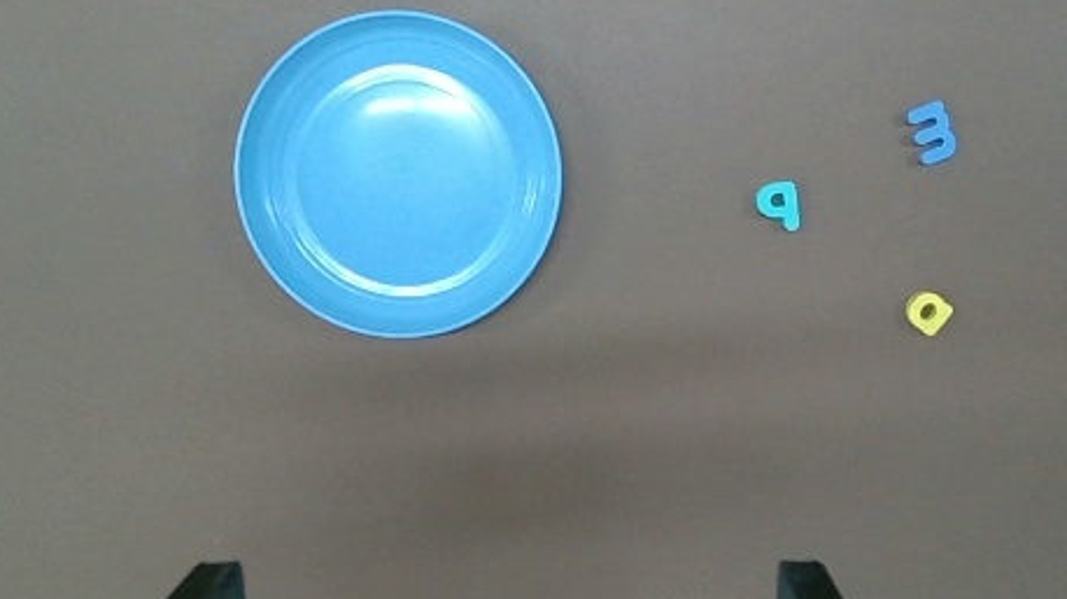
The width of the blue plate is 20 cm.
